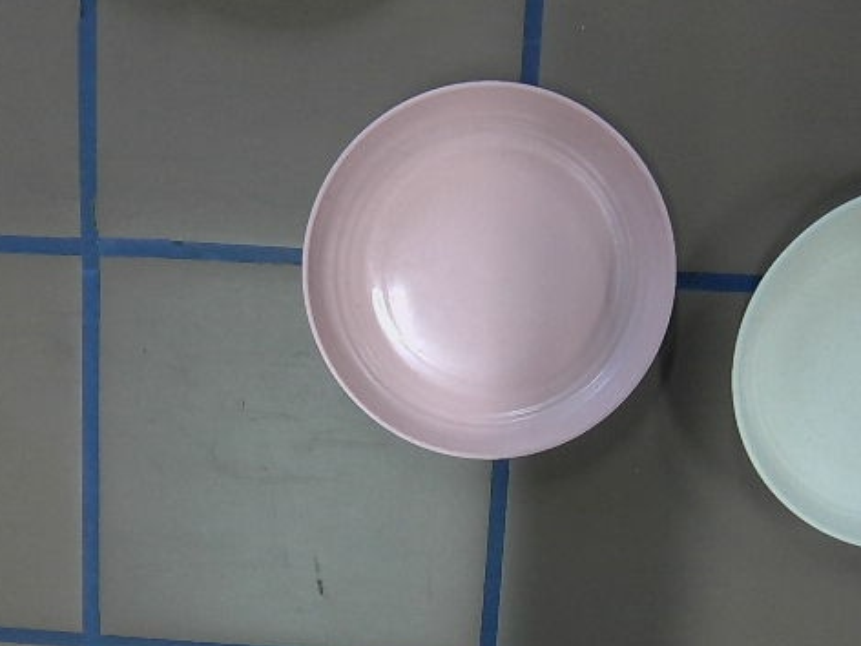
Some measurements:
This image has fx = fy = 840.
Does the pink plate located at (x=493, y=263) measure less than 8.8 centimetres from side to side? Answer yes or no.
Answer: no
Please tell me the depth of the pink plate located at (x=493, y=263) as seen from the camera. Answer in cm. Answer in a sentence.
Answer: The camera is separated from the pink plate located at (x=493, y=263) by 47.9 centimetres.
